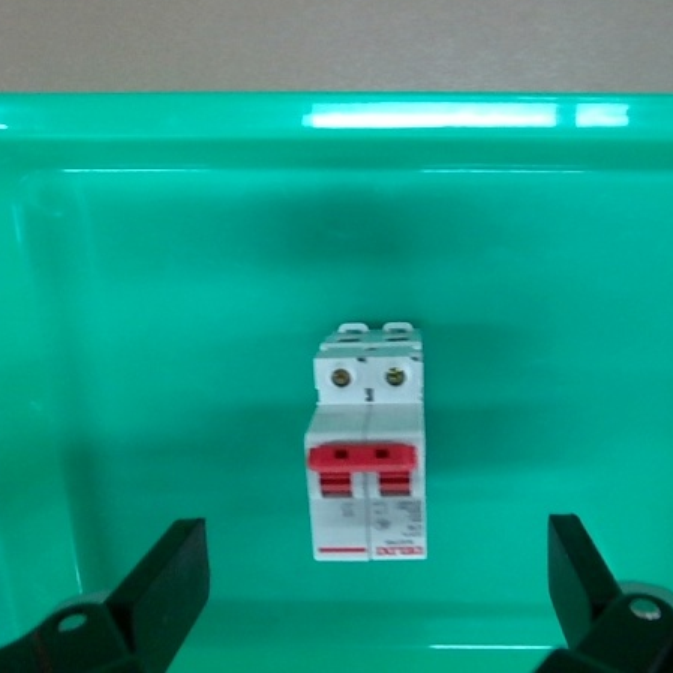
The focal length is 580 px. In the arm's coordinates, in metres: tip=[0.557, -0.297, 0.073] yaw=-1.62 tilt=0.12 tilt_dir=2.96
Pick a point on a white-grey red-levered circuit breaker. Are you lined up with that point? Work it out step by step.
White-grey red-levered circuit breaker: pixel (367, 433)
Going straight down, the gripper lands at: (380, 503)
Offset right in the image ~ -0.003 m
Offset up in the image ~ 0.022 m
Image right, in the arm's axes = (cos(yaw), sin(yaw)) = (cos(-1.62), sin(-1.62)) = (-0.049, -0.999)
Image up, in the arm's axes = (-sin(yaw), cos(yaw)) = (0.999, -0.049)
Move = offset right * image right + offset up * image up = -0.003 * (-0.049, -0.999) + 0.022 * (0.999, -0.049) = (0.022, 0.002) m
New position = tip + move = (0.557, -0.297) + (0.022, 0.002) = (0.579, -0.295) m
Length of the move = sqrt(0.022**2 + 0.002**2) = 0.022 m
Lined up (within 0.02 m)? 0.022 >= 0.02, so no
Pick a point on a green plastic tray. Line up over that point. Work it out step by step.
Green plastic tray: pixel (630, 276)
Going straight down, the gripper lands at: (380, 503)
Offset right in the image ~ 0.095 m
Offset up in the image ~ 0.058 m
Image right, in the arm's axes = (cos(yaw), sin(yaw)) = (cos(-1.62), sin(-1.62)) = (-0.049, -0.999)
Image up, in the arm's axes = (-sin(yaw), cos(yaw)) = (0.999, -0.049)
Move = offset right * image right + offset up * image up = 0.095 * (-0.049, -0.999) + 0.058 * (0.999, -0.049) = (0.053, -0.098) m
New position = tip + move = (0.557, -0.297) + (0.053, -0.098) = (0.610, -0.395) m
Length of the move = sqrt(0.053**2 + (-0.098)**2) = 0.111 m
Already lined up (within 0.02 m)? 0.111 >= 0.02, so no
